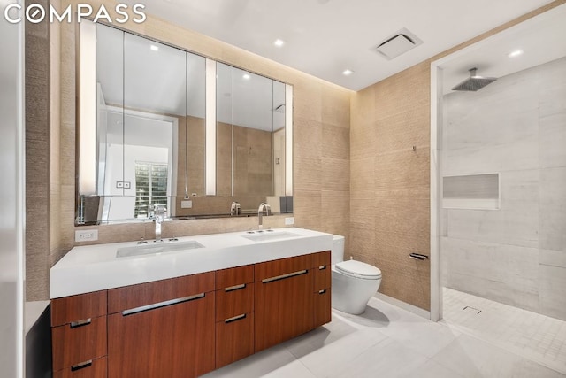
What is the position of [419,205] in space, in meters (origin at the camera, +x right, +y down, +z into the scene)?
(1.35, 0.17, 2.46)

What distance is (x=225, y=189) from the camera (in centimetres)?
229

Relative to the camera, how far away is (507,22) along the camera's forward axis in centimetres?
190

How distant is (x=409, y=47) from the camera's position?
2199mm

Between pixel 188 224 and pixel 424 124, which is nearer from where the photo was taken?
pixel 188 224

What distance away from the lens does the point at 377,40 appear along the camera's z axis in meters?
2.11

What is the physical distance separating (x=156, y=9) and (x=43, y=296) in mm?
1927

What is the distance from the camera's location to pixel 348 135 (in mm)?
3225

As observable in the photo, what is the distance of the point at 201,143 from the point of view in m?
2.14

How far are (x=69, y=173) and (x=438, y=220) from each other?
2987mm

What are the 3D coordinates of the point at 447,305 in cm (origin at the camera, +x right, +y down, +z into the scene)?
(179, 127, 270)

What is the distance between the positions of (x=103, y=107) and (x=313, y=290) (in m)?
2.10

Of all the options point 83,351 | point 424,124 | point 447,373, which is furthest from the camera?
point 424,124

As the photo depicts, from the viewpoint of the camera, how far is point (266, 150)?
2.57 m

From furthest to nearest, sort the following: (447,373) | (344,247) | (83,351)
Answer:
(344,247), (447,373), (83,351)

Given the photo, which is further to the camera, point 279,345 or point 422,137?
point 422,137

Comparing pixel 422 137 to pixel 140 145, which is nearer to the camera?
pixel 140 145

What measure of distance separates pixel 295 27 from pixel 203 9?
2.27ft

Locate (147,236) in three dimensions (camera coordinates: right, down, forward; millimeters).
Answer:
(-1033, 363, 1891)

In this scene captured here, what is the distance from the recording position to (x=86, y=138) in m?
1.68

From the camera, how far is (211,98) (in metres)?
2.22

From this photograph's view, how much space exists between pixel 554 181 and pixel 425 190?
47.0 inches

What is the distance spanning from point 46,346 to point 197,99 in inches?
73.4
